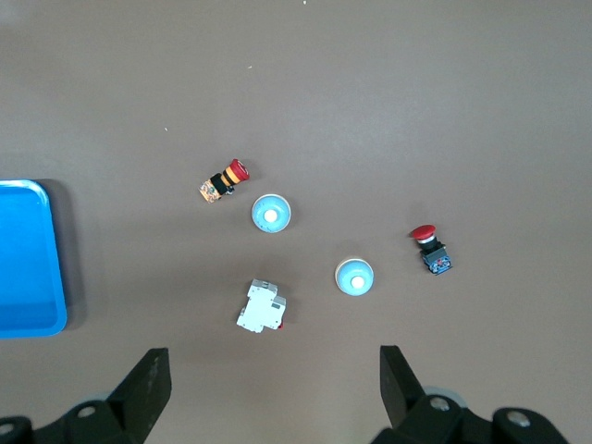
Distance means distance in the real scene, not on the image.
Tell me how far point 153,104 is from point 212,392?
1.672ft

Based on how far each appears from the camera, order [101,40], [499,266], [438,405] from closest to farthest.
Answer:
1. [438,405]
2. [101,40]
3. [499,266]

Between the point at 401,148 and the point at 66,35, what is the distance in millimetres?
558

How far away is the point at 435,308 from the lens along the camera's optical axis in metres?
0.623

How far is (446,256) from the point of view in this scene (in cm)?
58.1

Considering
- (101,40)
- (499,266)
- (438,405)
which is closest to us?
(438,405)

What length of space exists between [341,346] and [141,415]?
550mm

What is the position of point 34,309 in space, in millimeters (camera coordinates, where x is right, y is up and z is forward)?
(-461, -150, 620)

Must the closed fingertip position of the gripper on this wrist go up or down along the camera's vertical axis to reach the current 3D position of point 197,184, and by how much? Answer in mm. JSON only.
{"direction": "up", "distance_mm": 124}

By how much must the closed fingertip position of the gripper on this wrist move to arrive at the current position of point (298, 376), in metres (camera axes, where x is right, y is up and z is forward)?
(0.011, -0.217, 0.479)

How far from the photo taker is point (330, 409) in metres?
0.653

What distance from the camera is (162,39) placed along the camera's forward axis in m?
0.554

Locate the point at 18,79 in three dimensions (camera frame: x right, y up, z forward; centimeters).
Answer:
(-44.4, 22.9, 56.3)

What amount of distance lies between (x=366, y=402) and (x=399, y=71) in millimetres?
576

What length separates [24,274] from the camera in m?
0.611

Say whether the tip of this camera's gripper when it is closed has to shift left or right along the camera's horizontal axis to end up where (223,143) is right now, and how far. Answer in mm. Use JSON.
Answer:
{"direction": "left", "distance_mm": 110}

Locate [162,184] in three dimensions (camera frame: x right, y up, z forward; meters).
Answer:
(-0.224, 0.064, 0.589)

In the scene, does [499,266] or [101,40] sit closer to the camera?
[101,40]

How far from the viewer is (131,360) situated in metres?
0.638

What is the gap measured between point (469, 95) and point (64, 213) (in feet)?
2.272

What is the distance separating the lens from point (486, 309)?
24.52 inches

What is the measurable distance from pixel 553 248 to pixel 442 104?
12.26 inches

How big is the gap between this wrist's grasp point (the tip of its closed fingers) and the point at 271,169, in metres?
0.449

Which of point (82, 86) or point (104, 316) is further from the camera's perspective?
point (104, 316)

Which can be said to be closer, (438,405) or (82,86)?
(438,405)

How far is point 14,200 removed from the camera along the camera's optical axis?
0.590 metres

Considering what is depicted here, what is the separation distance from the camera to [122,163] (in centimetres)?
58.4
